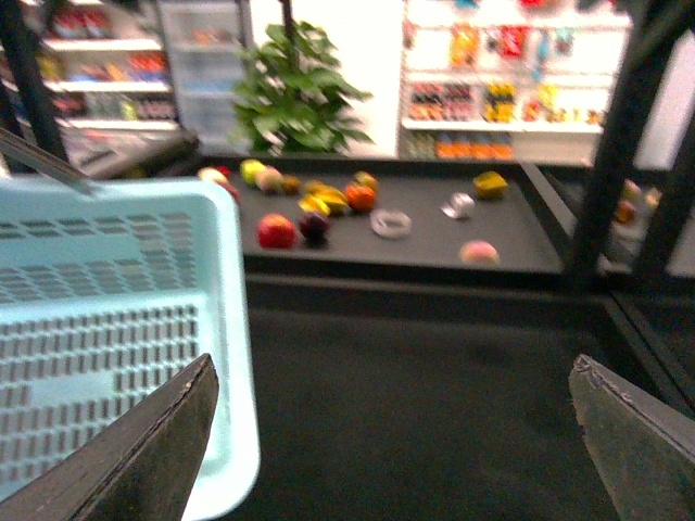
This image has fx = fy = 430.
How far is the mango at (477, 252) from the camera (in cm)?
93.0
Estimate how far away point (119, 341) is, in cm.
48.2
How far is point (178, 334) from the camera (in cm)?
49.7
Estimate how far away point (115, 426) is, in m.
0.074
